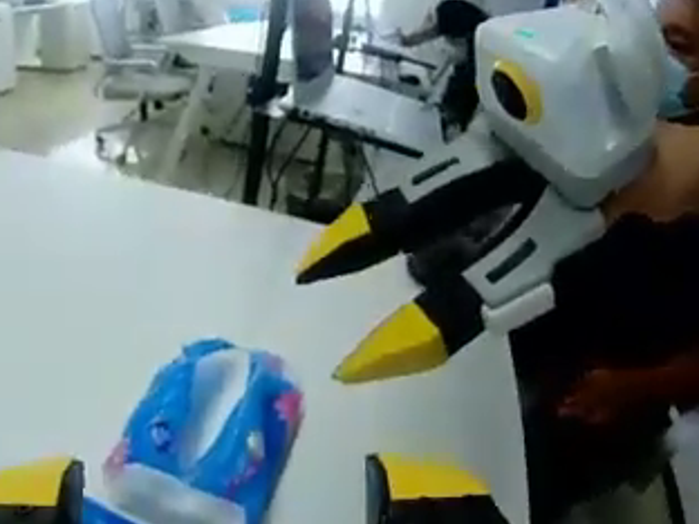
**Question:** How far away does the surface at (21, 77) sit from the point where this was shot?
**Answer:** 3.40 metres.

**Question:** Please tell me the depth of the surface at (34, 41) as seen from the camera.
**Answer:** 3.44 metres.

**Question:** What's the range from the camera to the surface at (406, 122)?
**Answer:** 0.79 metres.

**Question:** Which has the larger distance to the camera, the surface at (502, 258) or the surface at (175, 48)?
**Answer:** The surface at (175, 48).

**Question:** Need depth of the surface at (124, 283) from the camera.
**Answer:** 0.43 metres.

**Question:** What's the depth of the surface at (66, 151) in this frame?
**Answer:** 2.36 metres.

